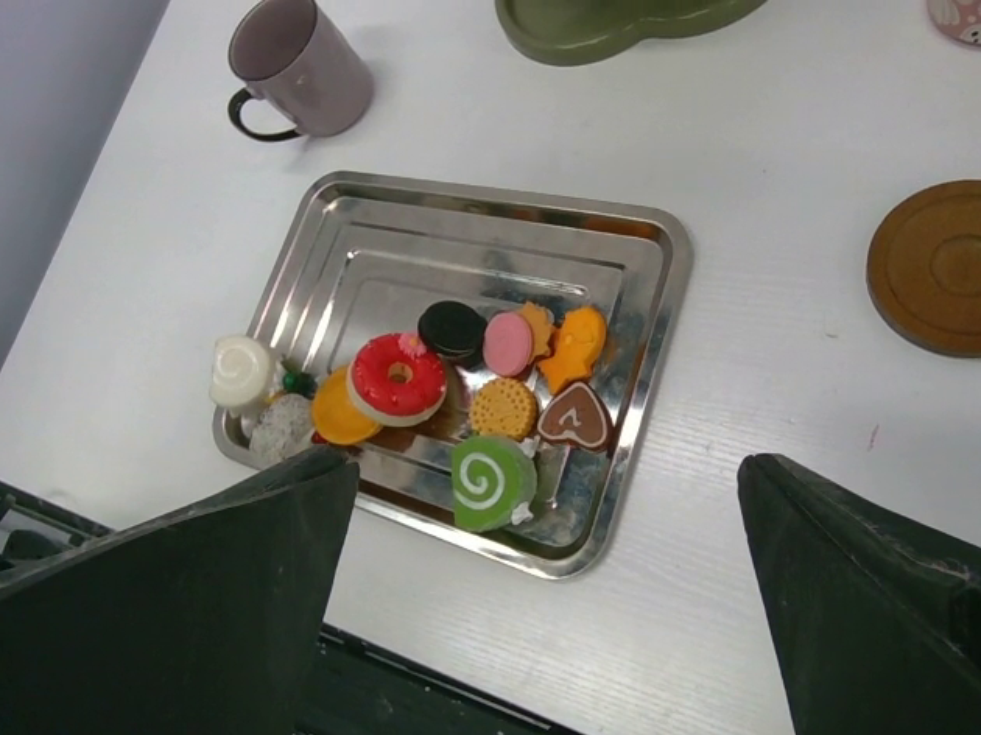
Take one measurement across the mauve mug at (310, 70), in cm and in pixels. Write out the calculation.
Actual size ~ 11.1 cm
Opposite edges: (232, 70), (368, 70)
Apparent size = 368 - 232 = 136 px
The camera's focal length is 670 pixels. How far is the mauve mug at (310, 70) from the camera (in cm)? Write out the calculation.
Distance = focal length * actual size / apparent size = 670 * 11.1 / 136 = 54.7 cm
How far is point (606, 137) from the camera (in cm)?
51.0
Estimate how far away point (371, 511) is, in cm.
47.9
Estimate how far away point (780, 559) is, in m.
0.12
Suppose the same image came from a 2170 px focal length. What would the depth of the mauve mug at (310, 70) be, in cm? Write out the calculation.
Distance = focal length * actual size / apparent size = 2170 * 11.1 / 136 = 177.1 cm
